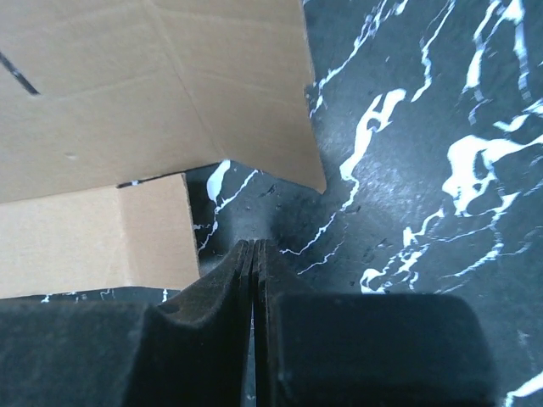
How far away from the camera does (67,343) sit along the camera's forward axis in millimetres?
35

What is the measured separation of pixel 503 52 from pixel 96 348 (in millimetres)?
200

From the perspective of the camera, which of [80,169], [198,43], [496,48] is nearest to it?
[198,43]

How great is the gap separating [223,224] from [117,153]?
0.067 metres

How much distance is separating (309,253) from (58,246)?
15.2 cm

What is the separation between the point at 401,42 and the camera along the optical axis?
6.46 inches

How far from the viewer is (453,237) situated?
170 millimetres

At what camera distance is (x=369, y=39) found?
0.166 meters

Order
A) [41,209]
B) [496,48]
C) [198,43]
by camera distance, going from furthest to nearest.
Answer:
[41,209], [496,48], [198,43]

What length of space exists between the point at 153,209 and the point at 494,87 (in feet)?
0.595

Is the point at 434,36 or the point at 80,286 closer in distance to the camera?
the point at 434,36

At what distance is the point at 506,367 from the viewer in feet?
0.569

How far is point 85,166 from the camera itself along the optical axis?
0.588ft

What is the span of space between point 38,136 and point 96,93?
44 millimetres

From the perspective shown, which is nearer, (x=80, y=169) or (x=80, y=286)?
(x=80, y=169)

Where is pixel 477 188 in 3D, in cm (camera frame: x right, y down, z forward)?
(10.3, -0.9, 16.6)

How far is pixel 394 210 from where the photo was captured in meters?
0.173

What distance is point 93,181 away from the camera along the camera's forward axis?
0.624 ft

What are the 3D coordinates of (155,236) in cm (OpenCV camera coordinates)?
(-6.3, 1.6, 18.0)

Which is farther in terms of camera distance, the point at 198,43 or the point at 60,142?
the point at 60,142

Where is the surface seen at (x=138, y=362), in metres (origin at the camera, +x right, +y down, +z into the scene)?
(-0.014, 0.016, 0.035)

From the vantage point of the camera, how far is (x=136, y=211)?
0.613 ft

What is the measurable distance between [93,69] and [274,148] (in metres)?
0.080
